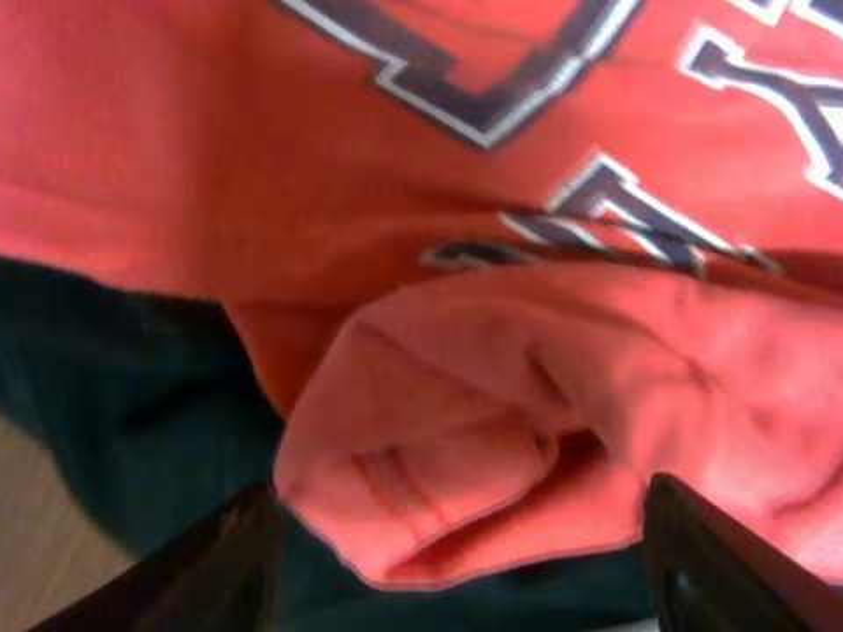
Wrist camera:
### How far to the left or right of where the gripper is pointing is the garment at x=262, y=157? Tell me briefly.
44 mm left.

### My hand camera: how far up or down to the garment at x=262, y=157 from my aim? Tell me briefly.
Should be 50 mm up.

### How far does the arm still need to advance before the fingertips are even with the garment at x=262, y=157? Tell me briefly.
Approximately 59 mm.

